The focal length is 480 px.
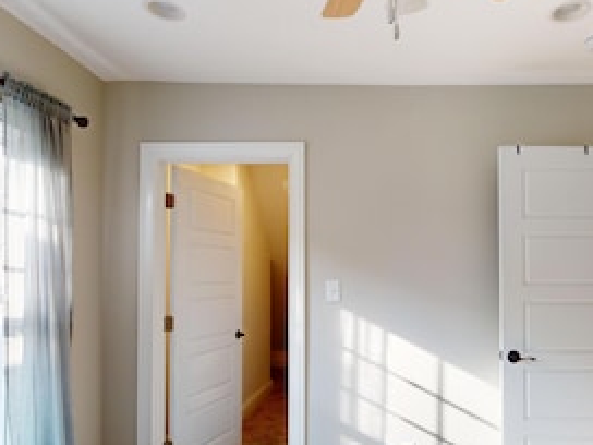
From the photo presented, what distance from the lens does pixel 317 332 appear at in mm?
2676

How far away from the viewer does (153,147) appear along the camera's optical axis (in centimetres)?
295

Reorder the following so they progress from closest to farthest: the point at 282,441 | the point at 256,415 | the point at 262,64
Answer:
the point at 262,64 < the point at 282,441 < the point at 256,415

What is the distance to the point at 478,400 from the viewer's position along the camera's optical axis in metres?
2.44

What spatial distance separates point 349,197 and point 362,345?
84cm

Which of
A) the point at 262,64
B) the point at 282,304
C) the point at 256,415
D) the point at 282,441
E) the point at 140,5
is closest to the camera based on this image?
the point at 140,5

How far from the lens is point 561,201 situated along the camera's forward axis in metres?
2.30

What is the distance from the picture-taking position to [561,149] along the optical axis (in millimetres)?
2326

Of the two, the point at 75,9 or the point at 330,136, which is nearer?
the point at 75,9

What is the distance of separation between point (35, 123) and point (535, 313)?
8.16 feet

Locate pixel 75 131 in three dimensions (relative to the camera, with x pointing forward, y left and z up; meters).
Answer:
(2.78, 1.10, 0.44)

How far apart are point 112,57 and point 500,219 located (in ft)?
7.14

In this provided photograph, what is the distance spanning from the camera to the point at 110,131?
3019mm

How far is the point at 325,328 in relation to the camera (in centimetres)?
267

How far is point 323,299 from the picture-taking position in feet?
8.81

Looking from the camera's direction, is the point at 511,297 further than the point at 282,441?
No

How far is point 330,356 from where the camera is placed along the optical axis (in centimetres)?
265

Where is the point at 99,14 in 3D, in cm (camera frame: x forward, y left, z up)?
(234, 80, 87)

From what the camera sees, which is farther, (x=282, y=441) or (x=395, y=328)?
(x=282, y=441)

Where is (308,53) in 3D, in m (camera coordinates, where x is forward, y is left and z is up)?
(2.49, -0.10, 0.82)

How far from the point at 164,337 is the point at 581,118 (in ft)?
8.90

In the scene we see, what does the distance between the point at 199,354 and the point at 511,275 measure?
201cm

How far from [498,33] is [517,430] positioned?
1.95 m
